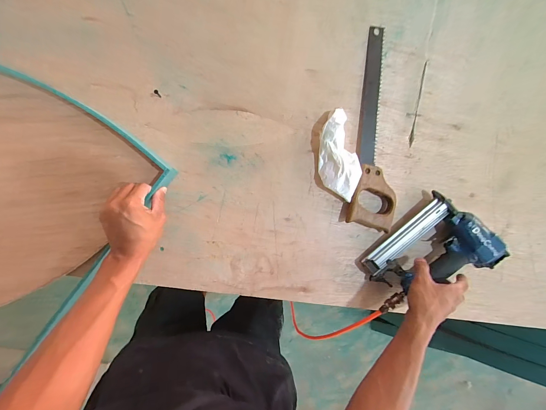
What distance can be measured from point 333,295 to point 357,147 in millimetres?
298

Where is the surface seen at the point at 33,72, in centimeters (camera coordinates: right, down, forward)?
(-40.4, -22.4, 43.4)

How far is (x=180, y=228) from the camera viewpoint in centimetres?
49.0

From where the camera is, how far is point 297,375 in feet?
4.427

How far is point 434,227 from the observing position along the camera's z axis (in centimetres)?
50.5

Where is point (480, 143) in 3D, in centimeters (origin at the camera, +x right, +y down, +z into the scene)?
(41.6, -12.3, 51.5)

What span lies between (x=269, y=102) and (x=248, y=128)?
0.206 ft

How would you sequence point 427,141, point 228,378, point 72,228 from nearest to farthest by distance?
point 228,378
point 72,228
point 427,141

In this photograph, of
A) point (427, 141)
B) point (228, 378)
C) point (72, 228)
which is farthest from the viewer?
point (427, 141)

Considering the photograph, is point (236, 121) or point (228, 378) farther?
point (236, 121)

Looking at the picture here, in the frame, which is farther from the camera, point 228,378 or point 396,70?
point 396,70

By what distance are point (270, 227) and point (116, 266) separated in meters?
0.260

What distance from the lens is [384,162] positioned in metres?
0.513

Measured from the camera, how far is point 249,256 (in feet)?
1.662

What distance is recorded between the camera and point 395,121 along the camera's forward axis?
1.651 ft

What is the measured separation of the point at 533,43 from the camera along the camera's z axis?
1.674ft

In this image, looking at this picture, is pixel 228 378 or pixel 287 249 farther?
pixel 287 249

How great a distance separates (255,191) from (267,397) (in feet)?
1.138

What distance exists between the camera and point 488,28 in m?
0.509

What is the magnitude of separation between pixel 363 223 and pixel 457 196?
0.658 ft

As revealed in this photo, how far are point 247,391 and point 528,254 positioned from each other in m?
0.610

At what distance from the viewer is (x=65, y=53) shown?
0.446 metres

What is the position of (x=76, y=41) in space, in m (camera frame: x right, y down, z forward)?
(-0.343, -0.284, 0.447)
